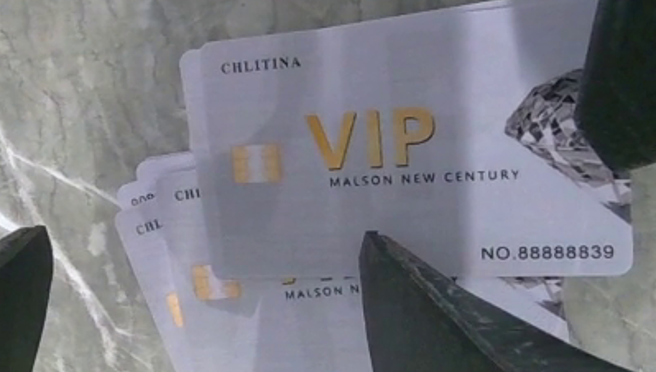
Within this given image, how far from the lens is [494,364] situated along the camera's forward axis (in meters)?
0.08

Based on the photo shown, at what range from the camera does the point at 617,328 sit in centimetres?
15.8

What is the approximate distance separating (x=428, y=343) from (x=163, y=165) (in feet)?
0.29

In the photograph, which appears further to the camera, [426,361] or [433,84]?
[433,84]

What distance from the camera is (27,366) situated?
0.13 meters

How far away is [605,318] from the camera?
15.8 centimetres

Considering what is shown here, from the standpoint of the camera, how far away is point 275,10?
0.16 m

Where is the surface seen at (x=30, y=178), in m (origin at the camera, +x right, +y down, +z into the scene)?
(-0.079, -0.002, 0.179)

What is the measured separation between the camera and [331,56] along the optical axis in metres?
0.16

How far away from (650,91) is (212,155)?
91 mm

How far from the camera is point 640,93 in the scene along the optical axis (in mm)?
113

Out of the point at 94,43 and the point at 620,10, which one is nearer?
the point at 620,10

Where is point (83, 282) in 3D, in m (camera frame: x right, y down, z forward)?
(-0.065, 0.025, 0.181)

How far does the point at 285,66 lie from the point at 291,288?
0.166ft

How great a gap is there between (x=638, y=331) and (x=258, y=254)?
3.20 inches

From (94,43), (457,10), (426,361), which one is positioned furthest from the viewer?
(94,43)

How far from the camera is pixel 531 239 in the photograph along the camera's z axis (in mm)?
152

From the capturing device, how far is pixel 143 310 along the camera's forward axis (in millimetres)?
179

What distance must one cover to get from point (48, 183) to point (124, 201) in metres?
0.03

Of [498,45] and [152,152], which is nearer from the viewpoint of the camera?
[498,45]

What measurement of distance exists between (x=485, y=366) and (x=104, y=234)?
121 mm

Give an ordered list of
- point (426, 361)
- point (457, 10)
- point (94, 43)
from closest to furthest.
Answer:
point (426, 361) < point (457, 10) < point (94, 43)

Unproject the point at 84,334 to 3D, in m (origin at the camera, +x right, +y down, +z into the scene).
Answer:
(-0.065, 0.040, 0.184)
